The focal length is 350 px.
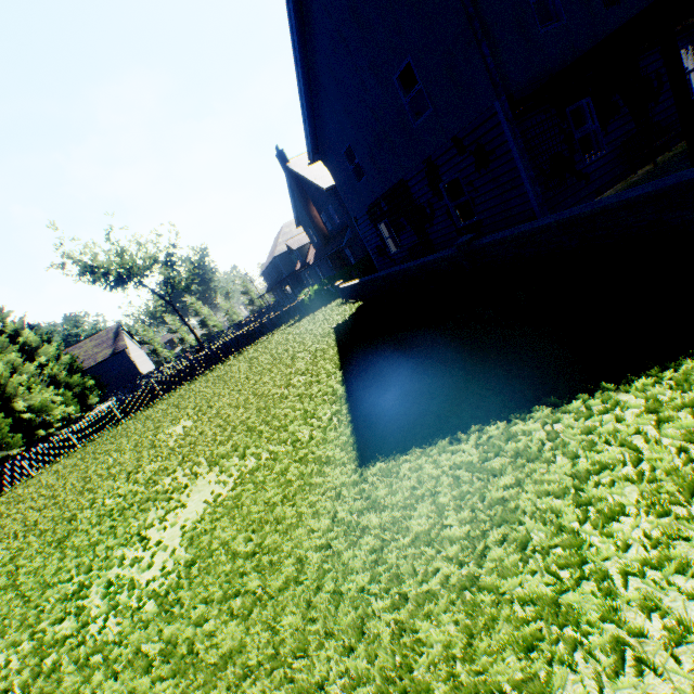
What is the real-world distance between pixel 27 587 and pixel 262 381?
6.24 meters

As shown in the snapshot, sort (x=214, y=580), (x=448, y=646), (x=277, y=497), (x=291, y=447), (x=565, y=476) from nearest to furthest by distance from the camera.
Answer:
(x=448, y=646), (x=565, y=476), (x=214, y=580), (x=277, y=497), (x=291, y=447)

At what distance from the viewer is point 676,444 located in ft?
7.34

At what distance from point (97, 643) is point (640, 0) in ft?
59.7

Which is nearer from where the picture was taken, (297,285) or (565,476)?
(565,476)

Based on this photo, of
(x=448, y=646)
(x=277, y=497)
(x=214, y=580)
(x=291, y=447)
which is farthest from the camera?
(x=291, y=447)

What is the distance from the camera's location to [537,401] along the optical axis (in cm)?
332

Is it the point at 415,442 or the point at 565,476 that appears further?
the point at 415,442

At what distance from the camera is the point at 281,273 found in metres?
54.8

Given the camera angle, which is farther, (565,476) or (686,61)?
(686,61)

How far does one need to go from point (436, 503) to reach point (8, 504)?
1884 cm

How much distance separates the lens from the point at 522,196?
9.42 m

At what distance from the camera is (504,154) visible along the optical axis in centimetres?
919

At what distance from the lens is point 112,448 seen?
13.2 metres

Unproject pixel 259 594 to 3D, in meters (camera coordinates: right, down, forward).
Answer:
(-0.72, 2.05, 2.87)

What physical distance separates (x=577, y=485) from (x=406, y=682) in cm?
157

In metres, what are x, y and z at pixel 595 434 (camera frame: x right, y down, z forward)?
(1.90, 0.66, 2.64)

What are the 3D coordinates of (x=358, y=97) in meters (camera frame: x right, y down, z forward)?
(0.42, -9.17, 12.73)

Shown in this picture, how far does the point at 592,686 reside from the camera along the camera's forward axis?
4.92ft

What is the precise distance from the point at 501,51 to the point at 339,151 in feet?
27.6

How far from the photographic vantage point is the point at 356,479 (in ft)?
12.0

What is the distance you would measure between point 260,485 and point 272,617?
74.6 inches

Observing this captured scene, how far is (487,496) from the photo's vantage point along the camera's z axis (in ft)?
8.72
